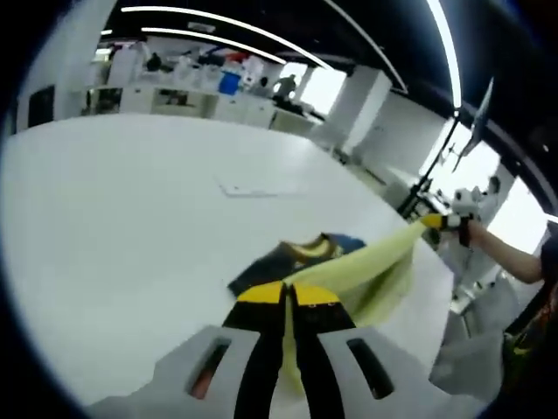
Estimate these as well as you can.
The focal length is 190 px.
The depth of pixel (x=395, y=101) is 3.558 metres.
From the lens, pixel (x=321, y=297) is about 0.091 metres away.
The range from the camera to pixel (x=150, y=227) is 0.246 metres.
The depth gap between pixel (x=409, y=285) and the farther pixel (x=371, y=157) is 3.913 metres.
